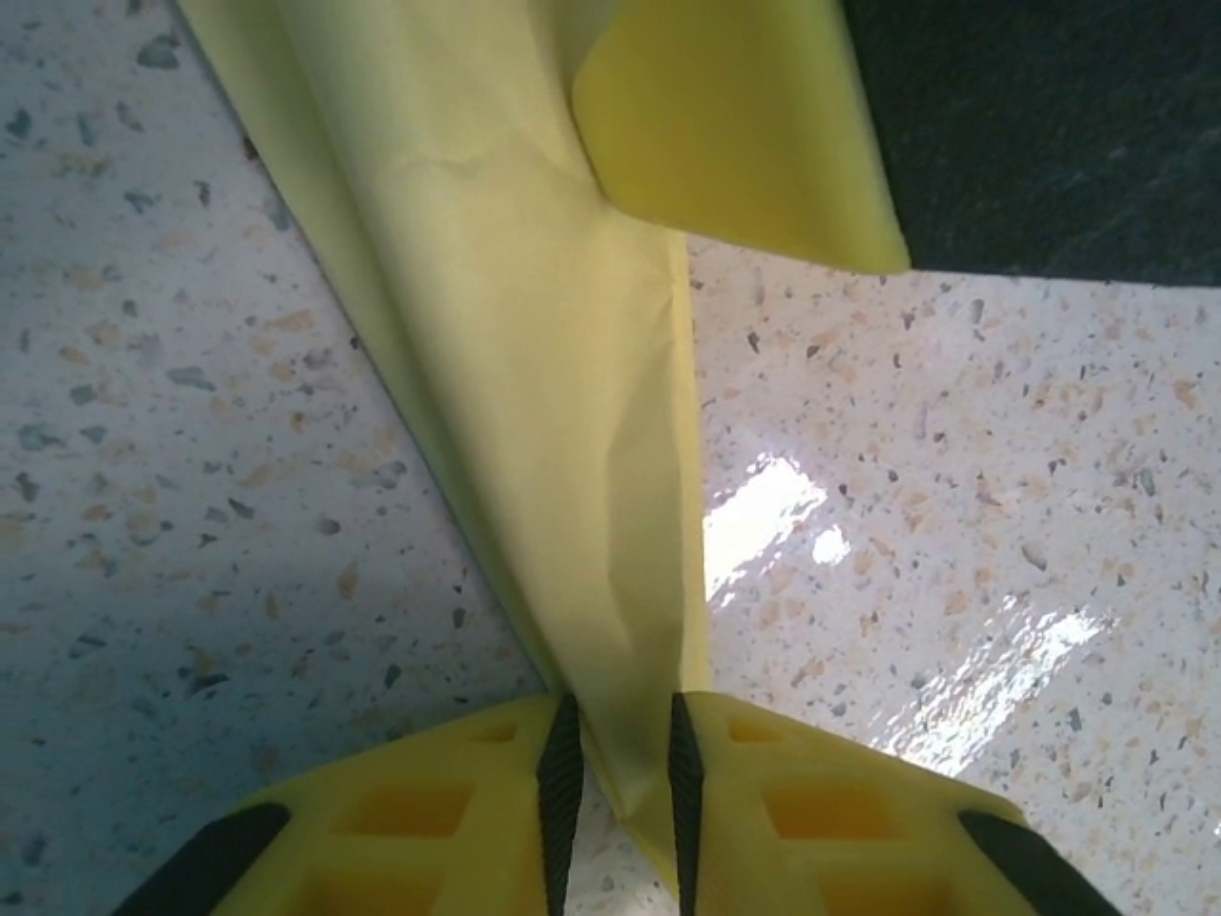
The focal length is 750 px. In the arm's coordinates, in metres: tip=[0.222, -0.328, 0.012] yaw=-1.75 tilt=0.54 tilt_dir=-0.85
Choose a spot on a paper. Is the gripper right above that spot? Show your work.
Paper: at (554, 420)
Spot straight below the gripper: (620, 729)
Error right in the image ≈ -0.009 m
Error up in the image ≈ 0.038 m
Image right, in the arm's axes = (cos(yaw), sin(yaw)) = (cos(-1.75), sin(-1.75)) = (-0.178, -0.984)
Image up, in the arm's axes = (-sin(yaw), cos(yaw)) = (0.984, -0.178)
Move = error right × image right + error up × image up = -0.009 × (-0.178, -0.984) + 0.038 × (0.984, -0.178) = (0.039, 0.002) m
Target = tip + move = (0.222, -0.328) + (0.039, 0.002) = (0.261, -0.326) m
Length of the move = √(0.039² + 0.002²) = 0.039 m
Lined up (within 0.02 m)? 0.039 ≥ 0.02, so no
